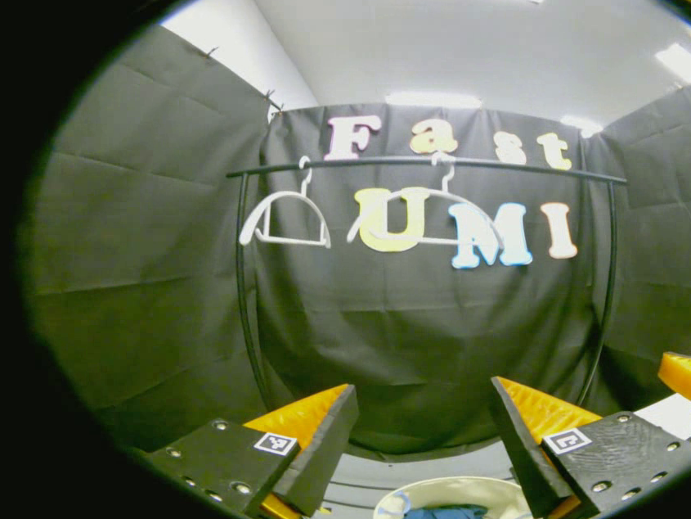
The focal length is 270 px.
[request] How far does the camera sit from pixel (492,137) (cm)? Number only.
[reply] 102.3
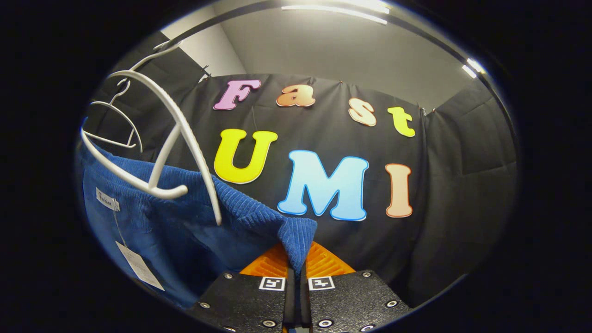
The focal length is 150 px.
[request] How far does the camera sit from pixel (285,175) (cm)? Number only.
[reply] 59.7
